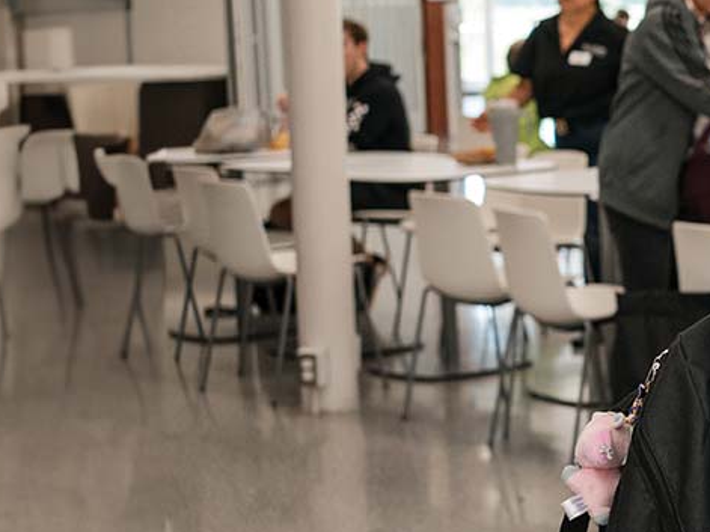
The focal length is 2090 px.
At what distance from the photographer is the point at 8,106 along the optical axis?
14.1 meters

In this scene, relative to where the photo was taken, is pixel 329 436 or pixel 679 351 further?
pixel 329 436

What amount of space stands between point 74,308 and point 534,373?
9.64 feet

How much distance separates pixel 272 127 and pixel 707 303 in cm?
417

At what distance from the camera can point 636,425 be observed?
171 centimetres

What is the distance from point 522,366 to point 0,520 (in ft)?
6.84

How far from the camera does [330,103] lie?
6786 millimetres

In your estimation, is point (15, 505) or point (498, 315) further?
point (498, 315)

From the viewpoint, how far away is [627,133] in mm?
6101

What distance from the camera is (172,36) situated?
1433 centimetres

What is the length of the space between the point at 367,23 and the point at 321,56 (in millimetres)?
6788

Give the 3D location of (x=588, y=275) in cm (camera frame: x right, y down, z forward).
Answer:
(84, 3, 760)

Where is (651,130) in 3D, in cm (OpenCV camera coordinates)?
(85, -39, 605)

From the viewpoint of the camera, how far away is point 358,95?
28.5 ft

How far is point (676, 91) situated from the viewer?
5884 mm

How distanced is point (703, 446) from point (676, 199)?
4461 mm

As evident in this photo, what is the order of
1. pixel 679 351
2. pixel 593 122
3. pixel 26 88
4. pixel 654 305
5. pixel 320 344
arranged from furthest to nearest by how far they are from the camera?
pixel 26 88, pixel 593 122, pixel 320 344, pixel 654 305, pixel 679 351

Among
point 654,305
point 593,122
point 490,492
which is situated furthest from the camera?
point 593,122

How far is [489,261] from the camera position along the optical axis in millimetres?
6613

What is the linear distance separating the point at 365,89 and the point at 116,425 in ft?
7.15

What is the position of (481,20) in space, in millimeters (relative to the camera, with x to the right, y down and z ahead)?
(1398, -2741, 23482)

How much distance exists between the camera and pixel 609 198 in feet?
20.5

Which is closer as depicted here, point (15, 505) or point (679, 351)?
point (679, 351)
